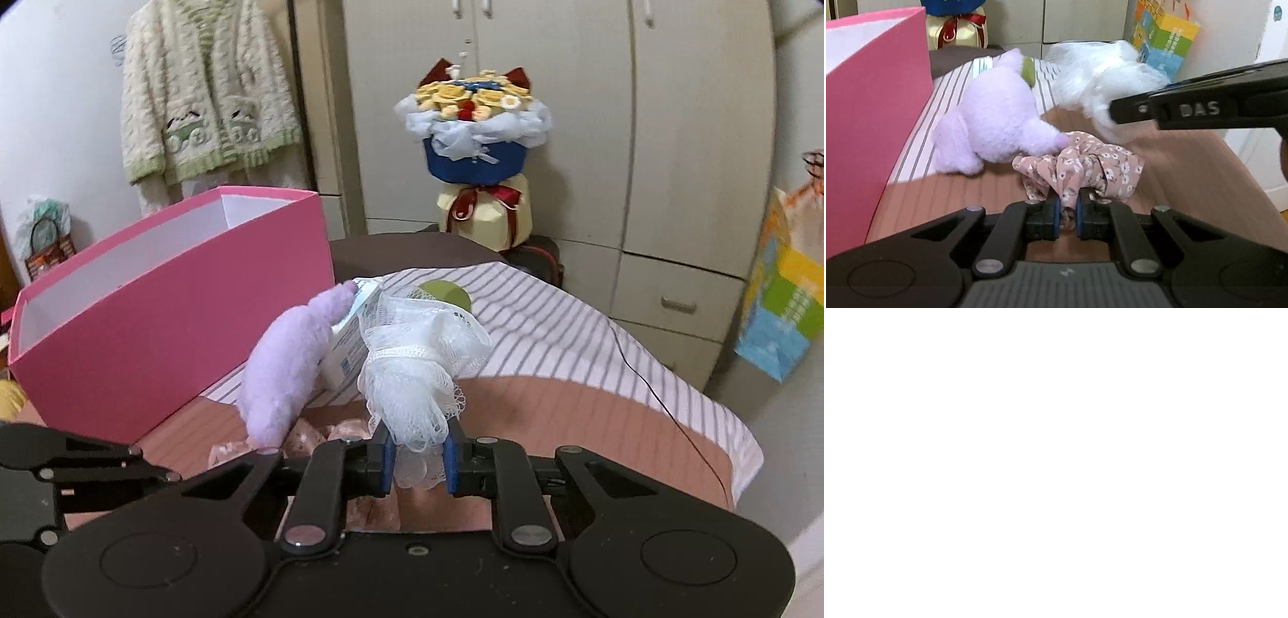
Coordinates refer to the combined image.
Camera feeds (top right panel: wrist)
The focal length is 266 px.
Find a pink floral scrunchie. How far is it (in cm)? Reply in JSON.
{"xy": [1084, 169], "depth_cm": 13.8}
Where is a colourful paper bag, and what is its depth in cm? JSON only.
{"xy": [1165, 39], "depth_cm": 63.0}
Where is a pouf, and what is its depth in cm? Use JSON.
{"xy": [1098, 79], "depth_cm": 19.4}
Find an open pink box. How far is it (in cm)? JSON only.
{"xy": [853, 106], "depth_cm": 13.3}
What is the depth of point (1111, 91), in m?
0.189
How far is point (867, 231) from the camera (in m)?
0.140
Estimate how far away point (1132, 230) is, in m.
0.078
